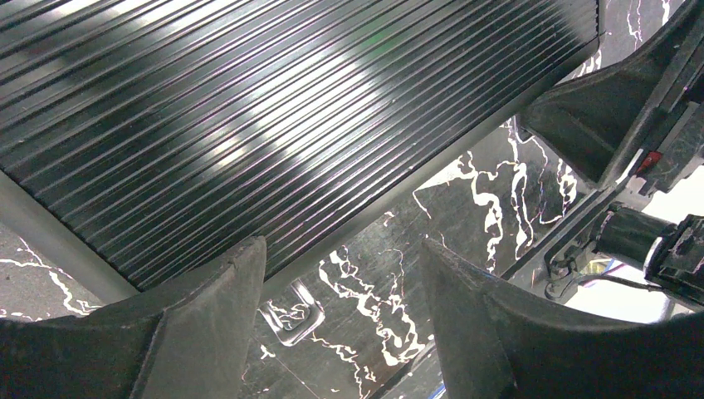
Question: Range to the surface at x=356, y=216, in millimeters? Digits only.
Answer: 169

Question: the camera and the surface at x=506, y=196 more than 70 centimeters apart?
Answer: no

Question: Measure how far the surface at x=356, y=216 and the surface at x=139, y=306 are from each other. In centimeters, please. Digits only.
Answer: 10.6

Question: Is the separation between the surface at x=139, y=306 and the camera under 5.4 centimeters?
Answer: no

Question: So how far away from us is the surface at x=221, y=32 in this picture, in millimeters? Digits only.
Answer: 117

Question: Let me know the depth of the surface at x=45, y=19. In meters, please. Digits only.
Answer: 0.096

